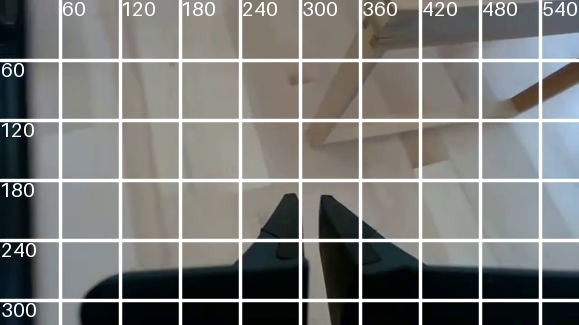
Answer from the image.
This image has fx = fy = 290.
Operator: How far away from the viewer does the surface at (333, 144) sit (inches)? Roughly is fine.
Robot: 11 inches
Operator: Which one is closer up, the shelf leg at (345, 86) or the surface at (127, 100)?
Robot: the shelf leg at (345, 86)
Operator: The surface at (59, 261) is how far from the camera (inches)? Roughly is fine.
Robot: 9 inches
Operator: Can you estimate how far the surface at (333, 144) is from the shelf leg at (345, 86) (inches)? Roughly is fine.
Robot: 3 inches
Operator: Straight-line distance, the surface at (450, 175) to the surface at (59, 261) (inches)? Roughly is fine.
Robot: 14 inches
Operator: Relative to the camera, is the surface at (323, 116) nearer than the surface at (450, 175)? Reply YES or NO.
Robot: YES
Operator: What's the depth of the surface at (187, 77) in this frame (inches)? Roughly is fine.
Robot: 11 inches
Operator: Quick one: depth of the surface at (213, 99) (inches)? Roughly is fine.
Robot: 11 inches
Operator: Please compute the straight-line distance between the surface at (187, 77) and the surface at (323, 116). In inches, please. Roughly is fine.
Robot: 6 inches
